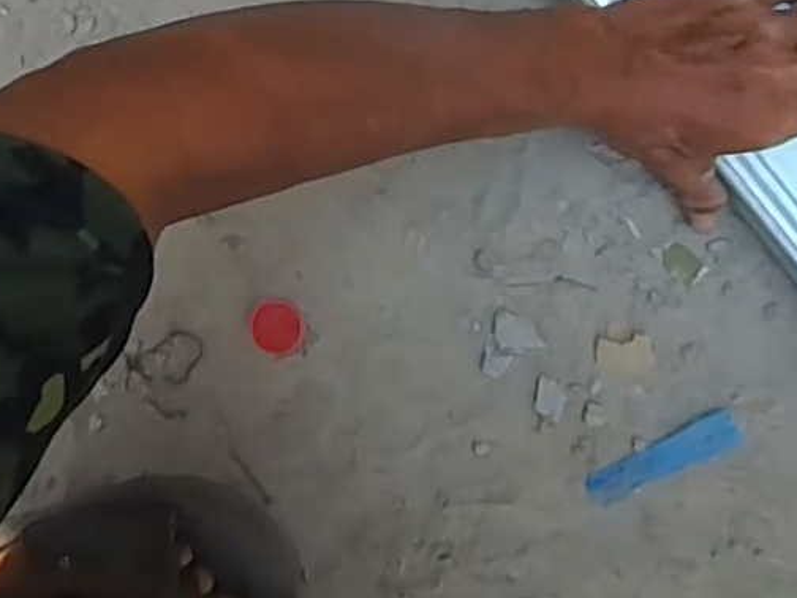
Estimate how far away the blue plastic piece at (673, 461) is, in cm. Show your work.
Edges: (587, 493), (736, 424)
Real size ≈ 9.2 cm
Size in the image = √((736 − 587)² + (493 − 424)²) = 164 px
Focal length ≈ 880 px
Depth = focal length × real size ÷ size in the image = 880 × 9.2 ÷ 164 = 49.4 cm
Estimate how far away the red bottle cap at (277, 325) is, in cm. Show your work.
Edges: (277, 299), (277, 358)
Real size ≈ 3.4 cm
Size in the image = 358 − 299 = 59 px
Depth = focal length × real size ÷ size in the image = 880 × 3.4 ÷ 59 = 50.7 cm
